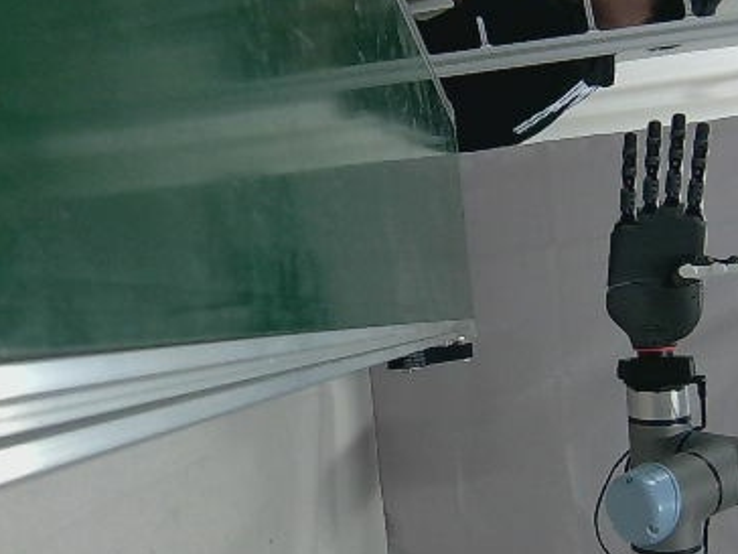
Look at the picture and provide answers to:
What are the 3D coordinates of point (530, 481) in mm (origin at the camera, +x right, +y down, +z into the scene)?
(251, 319, 1440)

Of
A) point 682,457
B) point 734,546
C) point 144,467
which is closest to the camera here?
point 144,467

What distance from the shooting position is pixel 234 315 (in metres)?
0.264

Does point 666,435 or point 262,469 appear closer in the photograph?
point 262,469

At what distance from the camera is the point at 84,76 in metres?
0.189

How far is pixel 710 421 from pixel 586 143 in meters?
0.467

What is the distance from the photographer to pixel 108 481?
0.608 metres

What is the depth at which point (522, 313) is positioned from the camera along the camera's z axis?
1.445 metres

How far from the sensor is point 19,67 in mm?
165

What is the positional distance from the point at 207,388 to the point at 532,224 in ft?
4.105

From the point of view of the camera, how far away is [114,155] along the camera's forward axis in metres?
0.199

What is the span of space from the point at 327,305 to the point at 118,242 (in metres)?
0.192

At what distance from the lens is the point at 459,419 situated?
146.4cm

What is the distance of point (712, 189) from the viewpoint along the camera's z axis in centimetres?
141.0

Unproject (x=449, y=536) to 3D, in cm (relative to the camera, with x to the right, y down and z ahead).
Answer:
(12.7, 41.1, 146.9)

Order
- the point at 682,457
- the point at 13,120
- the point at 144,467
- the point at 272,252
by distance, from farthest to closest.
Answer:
the point at 682,457, the point at 144,467, the point at 272,252, the point at 13,120

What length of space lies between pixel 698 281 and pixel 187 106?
93.1cm

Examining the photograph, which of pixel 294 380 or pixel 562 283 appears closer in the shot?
pixel 294 380

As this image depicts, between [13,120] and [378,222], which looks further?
[378,222]

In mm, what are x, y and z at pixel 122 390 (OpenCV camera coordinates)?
(-49, 23, 191)

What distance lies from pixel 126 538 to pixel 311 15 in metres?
0.378

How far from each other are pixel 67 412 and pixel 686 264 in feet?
3.227

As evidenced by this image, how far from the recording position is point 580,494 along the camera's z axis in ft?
4.669
